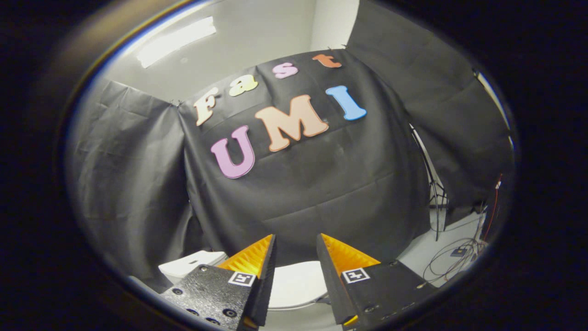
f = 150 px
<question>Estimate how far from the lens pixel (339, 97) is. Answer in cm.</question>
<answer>It's 70.8 centimetres away.</answer>
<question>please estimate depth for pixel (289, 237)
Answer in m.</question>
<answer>Its depth is about 0.623 metres.</answer>
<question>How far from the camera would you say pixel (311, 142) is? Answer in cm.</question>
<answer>Roughly 70.0 centimetres.</answer>
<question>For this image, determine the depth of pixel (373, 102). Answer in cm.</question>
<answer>Its depth is about 67.4 centimetres.</answer>
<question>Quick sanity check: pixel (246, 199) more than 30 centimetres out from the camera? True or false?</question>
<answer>True.</answer>
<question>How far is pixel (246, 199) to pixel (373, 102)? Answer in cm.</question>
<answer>Roughly 90.7 centimetres.</answer>
